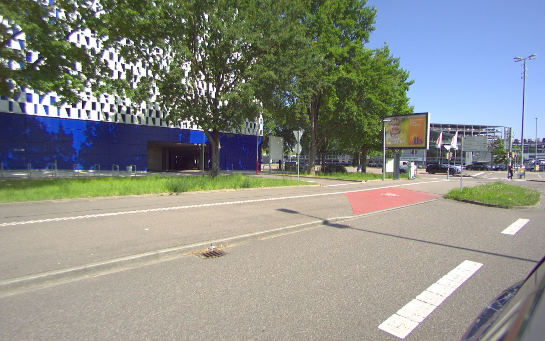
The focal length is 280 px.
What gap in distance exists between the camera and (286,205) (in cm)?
958

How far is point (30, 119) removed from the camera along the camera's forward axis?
21.8m

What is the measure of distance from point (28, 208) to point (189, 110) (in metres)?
10.7

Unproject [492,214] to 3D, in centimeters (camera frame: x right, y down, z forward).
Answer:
(716, 145, 901)

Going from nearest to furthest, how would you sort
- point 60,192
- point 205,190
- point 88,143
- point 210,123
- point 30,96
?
point 60,192 < point 205,190 < point 210,123 < point 30,96 < point 88,143

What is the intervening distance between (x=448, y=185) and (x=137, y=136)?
26.6m

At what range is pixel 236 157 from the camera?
36.4 meters

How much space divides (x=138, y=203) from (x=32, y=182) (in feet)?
33.6

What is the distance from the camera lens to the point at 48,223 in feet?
20.1

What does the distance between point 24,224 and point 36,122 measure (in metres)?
21.2

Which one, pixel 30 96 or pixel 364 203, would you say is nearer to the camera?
pixel 364 203

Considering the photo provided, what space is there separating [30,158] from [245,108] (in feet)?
60.3

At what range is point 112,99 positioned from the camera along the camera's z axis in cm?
2579

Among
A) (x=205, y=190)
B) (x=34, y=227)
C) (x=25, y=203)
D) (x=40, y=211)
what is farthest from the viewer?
(x=205, y=190)

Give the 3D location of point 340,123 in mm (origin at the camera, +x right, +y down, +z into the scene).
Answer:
(6919, -4033, 27187)

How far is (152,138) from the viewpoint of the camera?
1125 inches

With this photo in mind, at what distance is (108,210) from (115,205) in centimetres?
88

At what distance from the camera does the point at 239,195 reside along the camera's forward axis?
37.1 feet

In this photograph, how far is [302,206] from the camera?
9.54m

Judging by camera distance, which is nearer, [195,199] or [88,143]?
[195,199]

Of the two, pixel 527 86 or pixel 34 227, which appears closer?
pixel 34 227

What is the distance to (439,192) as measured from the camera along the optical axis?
15.5 m

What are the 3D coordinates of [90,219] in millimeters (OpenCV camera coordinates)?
(-4128, 1163, 6539)
